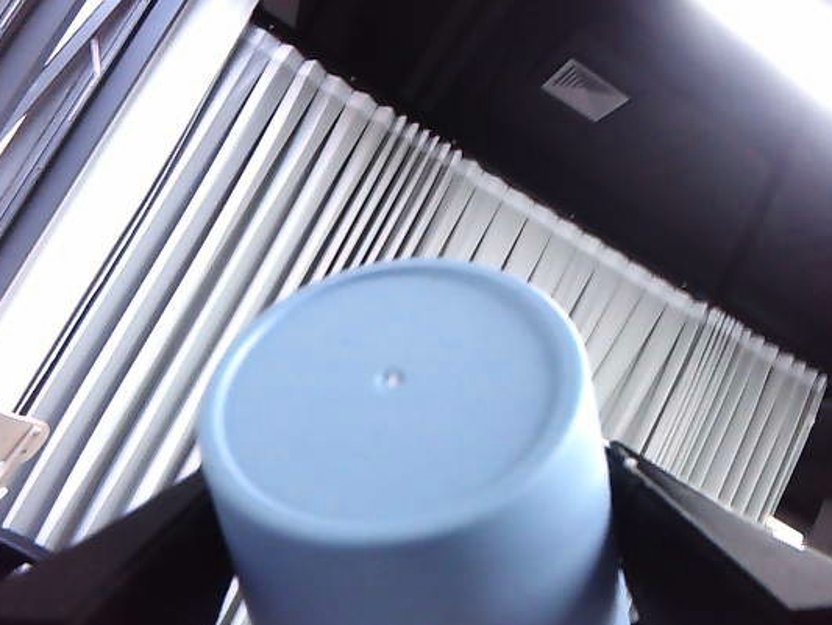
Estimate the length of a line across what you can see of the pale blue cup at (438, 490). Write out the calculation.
Physical span ≈ 5.3 cm
Endpoints: (221, 523), (605, 466)
Apparent span = √((605 - 221)² + (523 - 466)²) = 388 px
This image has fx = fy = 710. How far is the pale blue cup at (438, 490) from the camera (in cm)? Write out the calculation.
Distance = focal length × physical span / apparent span = 710 × 5.3 / 388 = 9.7 cm
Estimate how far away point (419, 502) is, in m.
0.086
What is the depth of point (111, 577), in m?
0.085
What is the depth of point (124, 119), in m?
2.944
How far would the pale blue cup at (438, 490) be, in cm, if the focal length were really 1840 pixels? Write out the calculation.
Distance = focal length × physical span / apparent span = 1840 × 5.3 / 388 = 25.1 cm
